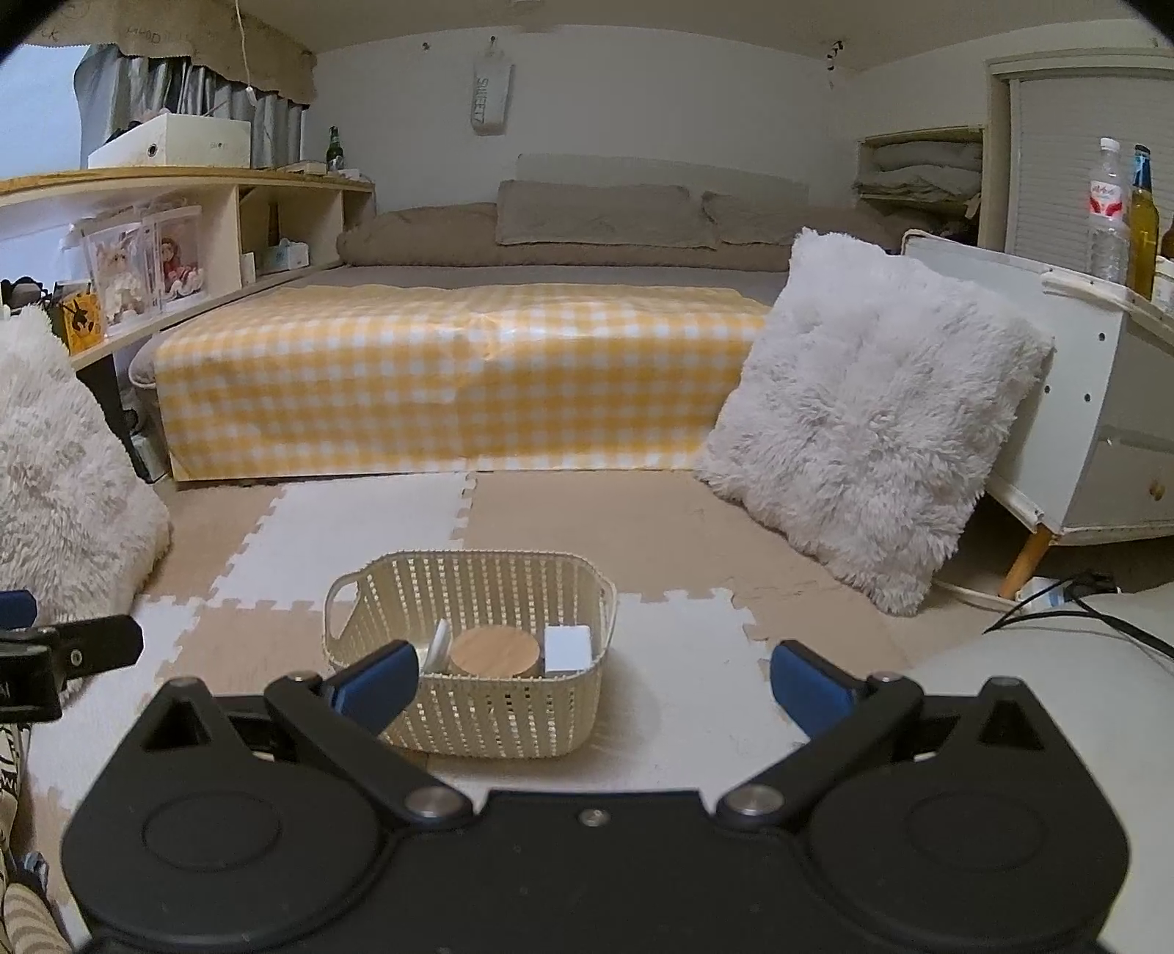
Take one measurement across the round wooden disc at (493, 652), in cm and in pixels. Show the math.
True span ≈ 6.6 cm
Edge pixels: (450, 652), (539, 652)
Apparent span = 539 − 450 = 89 px
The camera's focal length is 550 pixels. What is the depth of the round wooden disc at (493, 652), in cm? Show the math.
Distance from the camera = focal length × true span ÷ apparent span = 550 × 6.6 ÷ 89 = 40.8 cm
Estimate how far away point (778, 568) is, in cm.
57.5
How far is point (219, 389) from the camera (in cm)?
64.1
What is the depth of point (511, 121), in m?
1.663
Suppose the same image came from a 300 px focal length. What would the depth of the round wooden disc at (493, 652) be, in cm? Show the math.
Distance from the camera = focal length × true span ÷ apparent span = 300 × 6.6 ÷ 89 = 22.2 cm
